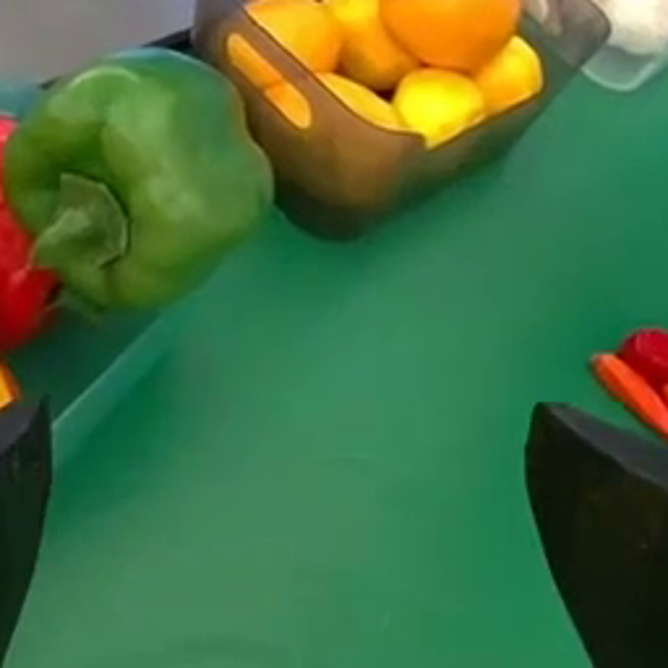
To fit around the green pepper @ x=139, y=183, the fingers should spread 7.3 cm.
